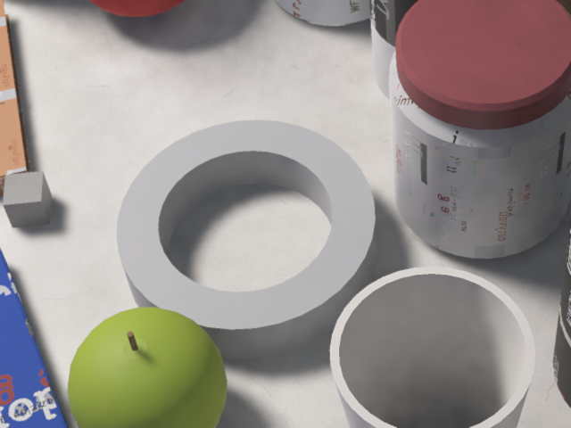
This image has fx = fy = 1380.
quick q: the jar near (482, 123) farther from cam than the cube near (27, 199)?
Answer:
No.
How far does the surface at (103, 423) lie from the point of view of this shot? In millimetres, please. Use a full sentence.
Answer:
From where the picture was taken, the surface at (103, 423) is about 521 millimetres away.
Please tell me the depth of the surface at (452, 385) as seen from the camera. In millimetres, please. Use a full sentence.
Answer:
In this image, the depth of the surface at (452, 385) is roughly 517 millimetres.
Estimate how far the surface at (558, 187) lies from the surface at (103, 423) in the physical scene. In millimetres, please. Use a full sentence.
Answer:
The surface at (103, 423) and the surface at (558, 187) are 211 millimetres apart.
